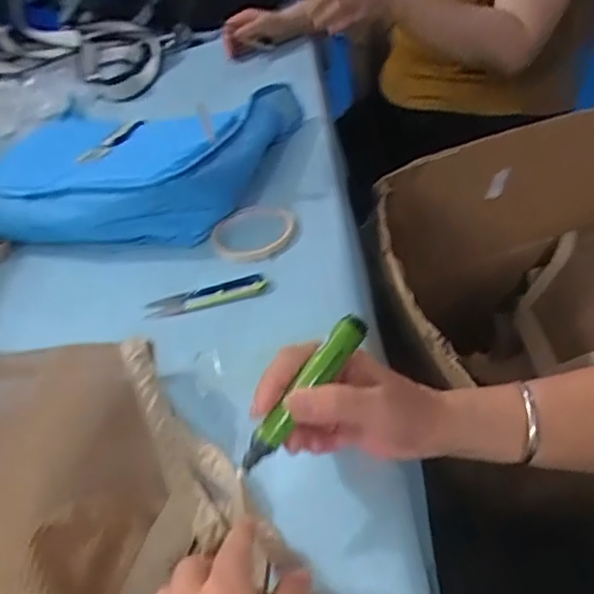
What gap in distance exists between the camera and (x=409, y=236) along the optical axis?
0.815m

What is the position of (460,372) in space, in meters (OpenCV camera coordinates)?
(0.140, 0.065, 0.505)

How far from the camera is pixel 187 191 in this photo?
61.1 centimetres

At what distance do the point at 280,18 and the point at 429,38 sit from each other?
0.261 meters

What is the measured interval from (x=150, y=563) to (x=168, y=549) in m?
0.014

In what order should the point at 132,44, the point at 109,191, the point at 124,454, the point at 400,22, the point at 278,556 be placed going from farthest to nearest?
the point at 132,44
the point at 400,22
the point at 109,191
the point at 124,454
the point at 278,556

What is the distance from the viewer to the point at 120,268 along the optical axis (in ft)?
2.110

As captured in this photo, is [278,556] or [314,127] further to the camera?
[314,127]

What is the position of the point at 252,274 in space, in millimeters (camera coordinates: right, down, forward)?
(-44, -22, 576)

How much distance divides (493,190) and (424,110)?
0.706 feet

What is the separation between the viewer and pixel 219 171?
64.0 centimetres

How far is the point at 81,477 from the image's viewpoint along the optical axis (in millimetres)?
501

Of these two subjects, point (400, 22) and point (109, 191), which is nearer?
point (109, 191)

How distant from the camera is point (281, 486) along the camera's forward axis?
0.415 meters

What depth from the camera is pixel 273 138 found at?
0.747m

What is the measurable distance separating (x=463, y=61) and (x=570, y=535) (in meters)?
0.691

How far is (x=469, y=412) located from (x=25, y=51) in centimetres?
94.8

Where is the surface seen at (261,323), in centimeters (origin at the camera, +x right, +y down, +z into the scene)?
(-3.3, 2.5, 55.5)

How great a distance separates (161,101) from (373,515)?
2.829 ft

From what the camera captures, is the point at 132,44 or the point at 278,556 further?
the point at 132,44

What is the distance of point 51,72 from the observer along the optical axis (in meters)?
0.971

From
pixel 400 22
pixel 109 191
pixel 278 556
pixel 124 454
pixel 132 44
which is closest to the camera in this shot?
pixel 278 556

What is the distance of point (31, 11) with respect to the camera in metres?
0.970
